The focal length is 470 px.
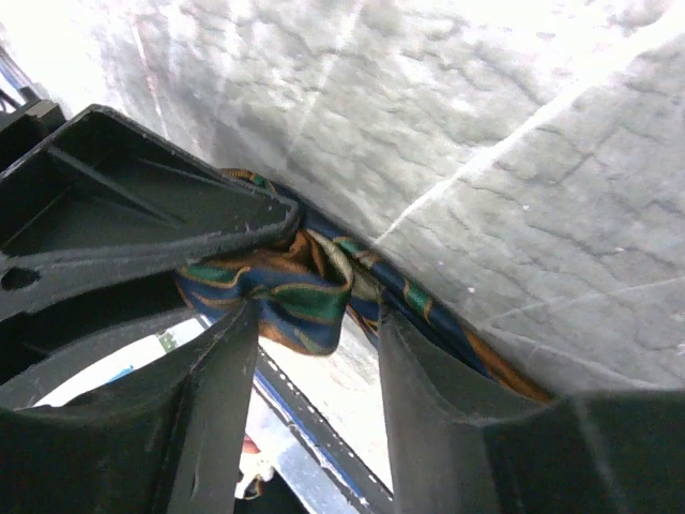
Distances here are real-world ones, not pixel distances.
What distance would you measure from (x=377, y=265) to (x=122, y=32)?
161mm

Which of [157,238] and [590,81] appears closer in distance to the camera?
[590,81]

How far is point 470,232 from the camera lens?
0.351 feet

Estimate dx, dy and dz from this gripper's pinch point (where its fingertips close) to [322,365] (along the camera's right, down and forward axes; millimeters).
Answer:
(-3, 41, 104)

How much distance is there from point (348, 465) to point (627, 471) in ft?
1.093

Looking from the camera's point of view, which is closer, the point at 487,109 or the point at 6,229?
the point at 487,109

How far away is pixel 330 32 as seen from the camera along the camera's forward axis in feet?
0.344

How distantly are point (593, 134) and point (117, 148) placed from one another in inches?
5.85

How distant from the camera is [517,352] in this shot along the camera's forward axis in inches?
4.67

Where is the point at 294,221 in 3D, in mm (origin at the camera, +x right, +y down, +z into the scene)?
(-15, -12, 150)

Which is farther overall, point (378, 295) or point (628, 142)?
point (378, 295)

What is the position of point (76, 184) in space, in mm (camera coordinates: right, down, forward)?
(-87, -24, 150)

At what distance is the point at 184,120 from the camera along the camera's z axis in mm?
205

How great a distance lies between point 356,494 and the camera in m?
0.354

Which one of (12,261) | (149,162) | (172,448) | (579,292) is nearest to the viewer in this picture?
(172,448)

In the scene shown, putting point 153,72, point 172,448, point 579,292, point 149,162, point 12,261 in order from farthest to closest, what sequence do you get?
point 153,72
point 149,162
point 12,261
point 579,292
point 172,448

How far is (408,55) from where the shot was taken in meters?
0.092

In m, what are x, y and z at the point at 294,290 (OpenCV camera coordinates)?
(-0.015, 0.010, 0.144)

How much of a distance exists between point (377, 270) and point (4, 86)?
633mm

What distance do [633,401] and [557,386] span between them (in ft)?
0.294

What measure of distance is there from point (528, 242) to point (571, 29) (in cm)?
4.2

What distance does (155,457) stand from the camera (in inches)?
2.41

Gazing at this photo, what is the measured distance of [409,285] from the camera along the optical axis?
0.446ft

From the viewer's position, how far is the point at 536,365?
4.55 inches

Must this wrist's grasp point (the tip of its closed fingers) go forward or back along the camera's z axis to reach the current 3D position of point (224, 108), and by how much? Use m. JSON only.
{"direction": "forward", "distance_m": 0.019}

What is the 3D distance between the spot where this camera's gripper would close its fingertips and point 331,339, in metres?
0.010

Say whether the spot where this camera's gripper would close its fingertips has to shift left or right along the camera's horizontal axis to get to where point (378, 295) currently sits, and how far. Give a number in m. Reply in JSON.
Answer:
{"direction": "right", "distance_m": 0.019}
